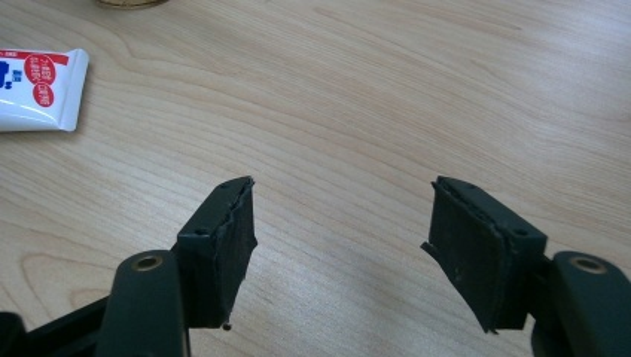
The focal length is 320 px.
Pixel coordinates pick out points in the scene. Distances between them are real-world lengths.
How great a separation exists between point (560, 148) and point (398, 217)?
105mm

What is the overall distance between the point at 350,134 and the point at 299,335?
0.101m

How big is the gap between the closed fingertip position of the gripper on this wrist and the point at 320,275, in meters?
0.040

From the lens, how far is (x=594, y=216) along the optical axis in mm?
153

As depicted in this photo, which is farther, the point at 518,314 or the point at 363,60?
the point at 363,60

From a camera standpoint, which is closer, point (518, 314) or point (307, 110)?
point (518, 314)

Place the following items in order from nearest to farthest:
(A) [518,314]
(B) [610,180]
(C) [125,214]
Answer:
(A) [518,314] → (C) [125,214] → (B) [610,180]

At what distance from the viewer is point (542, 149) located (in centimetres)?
17.4

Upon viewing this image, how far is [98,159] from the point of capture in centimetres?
15.8

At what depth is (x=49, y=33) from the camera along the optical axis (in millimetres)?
207

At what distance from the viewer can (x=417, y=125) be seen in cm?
17.9

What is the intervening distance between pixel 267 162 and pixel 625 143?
198mm

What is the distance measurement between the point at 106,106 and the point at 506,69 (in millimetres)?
244

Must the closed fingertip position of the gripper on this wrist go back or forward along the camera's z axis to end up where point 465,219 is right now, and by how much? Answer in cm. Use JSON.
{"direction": "back", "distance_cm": 2.9}

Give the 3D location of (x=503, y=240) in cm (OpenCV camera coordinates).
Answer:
(4.0, 1.3, 6.9)

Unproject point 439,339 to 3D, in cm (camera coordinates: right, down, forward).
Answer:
(4.7, 6.1, 12.2)

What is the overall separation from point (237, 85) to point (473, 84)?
145mm

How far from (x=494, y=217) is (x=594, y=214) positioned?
0.122 m

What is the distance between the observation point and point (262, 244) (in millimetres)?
139

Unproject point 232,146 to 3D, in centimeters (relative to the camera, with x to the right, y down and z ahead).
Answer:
(-4.2, -1.6, 16.6)

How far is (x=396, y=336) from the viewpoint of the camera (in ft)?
0.398

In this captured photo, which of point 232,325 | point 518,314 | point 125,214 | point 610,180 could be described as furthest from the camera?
point 610,180

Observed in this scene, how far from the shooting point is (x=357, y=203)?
0.152 metres

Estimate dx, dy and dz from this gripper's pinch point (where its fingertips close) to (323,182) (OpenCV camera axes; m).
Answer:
(-0.005, -0.005, 0.044)

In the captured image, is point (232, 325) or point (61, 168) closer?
point (232, 325)

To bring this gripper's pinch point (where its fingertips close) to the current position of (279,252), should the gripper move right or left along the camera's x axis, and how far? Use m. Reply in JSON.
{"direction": "left", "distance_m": 0.024}

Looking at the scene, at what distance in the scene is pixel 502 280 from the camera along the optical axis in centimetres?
7.0
